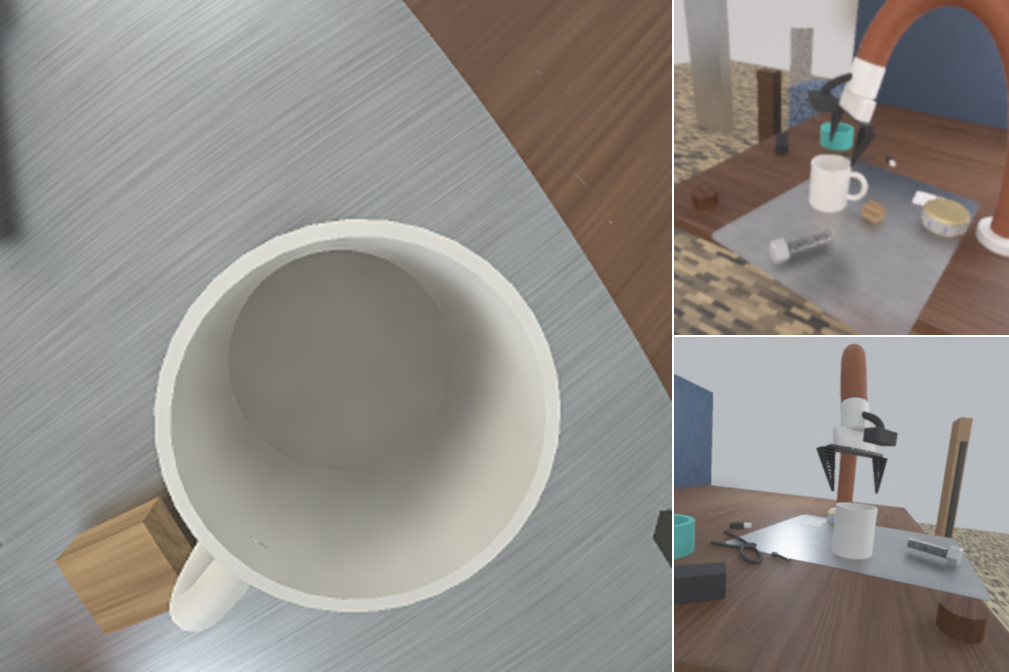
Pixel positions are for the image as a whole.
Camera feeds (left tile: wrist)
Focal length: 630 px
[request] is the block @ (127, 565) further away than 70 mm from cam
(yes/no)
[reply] yes
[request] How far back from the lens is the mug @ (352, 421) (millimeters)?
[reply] 196 mm
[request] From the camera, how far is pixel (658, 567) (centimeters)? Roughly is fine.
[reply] 21 cm
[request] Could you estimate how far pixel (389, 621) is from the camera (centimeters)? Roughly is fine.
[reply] 21 cm
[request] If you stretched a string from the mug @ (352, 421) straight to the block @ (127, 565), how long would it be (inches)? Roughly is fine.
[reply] 3 in
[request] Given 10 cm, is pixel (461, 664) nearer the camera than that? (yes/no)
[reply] no
